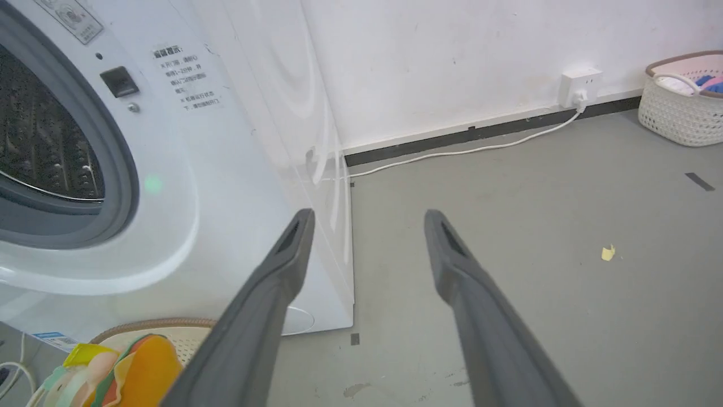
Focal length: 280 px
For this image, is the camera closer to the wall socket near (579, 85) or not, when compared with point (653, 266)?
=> Nope
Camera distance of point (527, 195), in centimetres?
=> Roughly 65.8 cm
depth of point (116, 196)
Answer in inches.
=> Roughly 11.7 in
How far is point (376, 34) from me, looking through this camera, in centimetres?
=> Roughly 65.9 cm
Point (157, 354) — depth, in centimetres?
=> Roughly 35.7 cm
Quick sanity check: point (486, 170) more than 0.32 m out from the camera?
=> Yep
